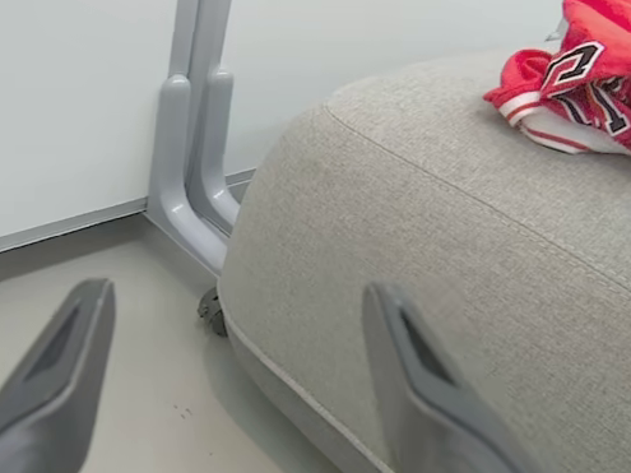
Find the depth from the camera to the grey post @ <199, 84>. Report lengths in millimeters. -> Approximately 728 millimetres
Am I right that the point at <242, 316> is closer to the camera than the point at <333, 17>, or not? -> Yes
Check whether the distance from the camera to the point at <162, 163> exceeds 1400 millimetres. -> No
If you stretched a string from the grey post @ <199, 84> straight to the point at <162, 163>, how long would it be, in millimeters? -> Approximately 102 millimetres
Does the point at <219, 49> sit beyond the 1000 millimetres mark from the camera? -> No
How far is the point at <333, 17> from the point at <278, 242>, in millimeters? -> Approximately 458 millimetres
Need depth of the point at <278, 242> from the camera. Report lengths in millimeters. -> Approximately 500 millimetres
